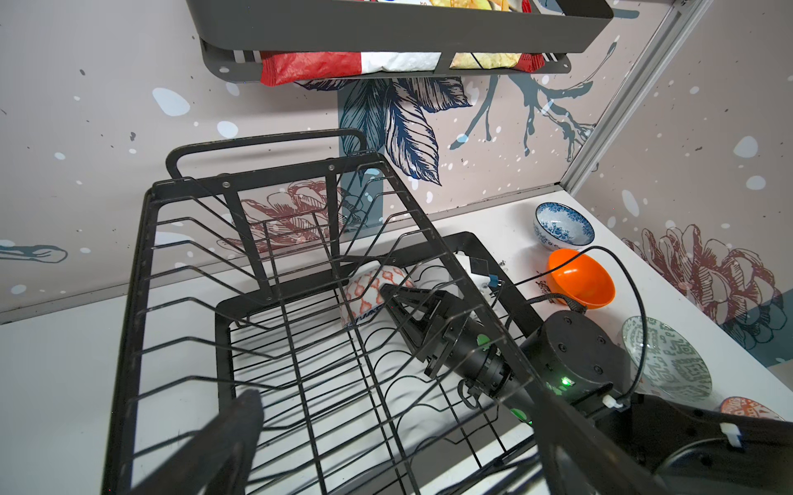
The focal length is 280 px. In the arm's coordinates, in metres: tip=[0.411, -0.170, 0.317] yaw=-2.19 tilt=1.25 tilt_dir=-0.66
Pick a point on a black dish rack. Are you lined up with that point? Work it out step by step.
Black dish rack: at (367, 427)
Spot straight below the gripper: (360, 489)
Offset right in the image: about 0.004 m
Offset up in the image: about 0.055 m
Image right, in the arm's axes = (cos(yaw), sin(yaw)) = (cos(-2.19), sin(-2.19)) = (-0.580, -0.814)
Image up, in the arm's axes = (-sin(yaw), cos(yaw)) = (0.814, -0.580)
Move = offset right * image right + offset up * image up = 0.004 * (-0.580, -0.814) + 0.055 * (0.814, -0.580) = (0.042, -0.035) m
Goal = tip + move = (0.411, -0.170) + (0.042, -0.035) = (0.453, -0.205) m
Distance to move = sqrt(0.042^2 + (-0.035)^2) = 0.055 m
Lined up (within 0.02 m)? 0.055 >= 0.02, so no
